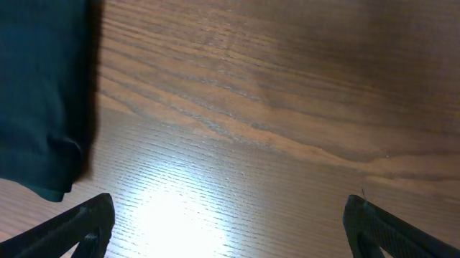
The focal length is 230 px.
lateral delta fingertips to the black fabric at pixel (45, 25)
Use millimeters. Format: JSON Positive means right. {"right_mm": -197}
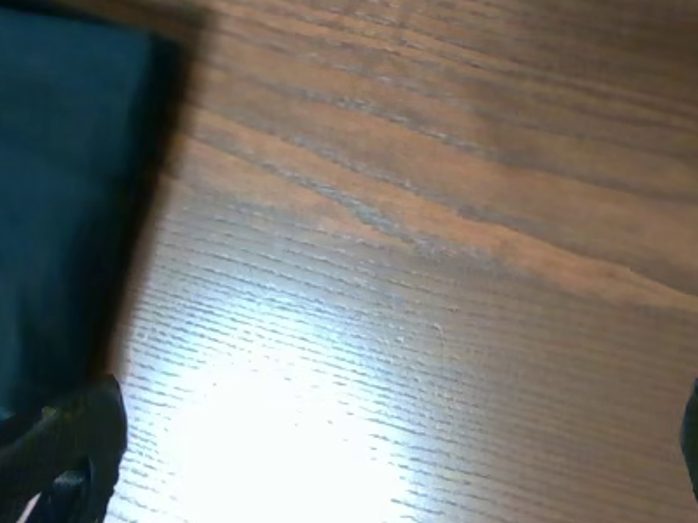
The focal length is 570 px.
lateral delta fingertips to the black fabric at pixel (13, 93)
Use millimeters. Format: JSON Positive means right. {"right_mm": -167}
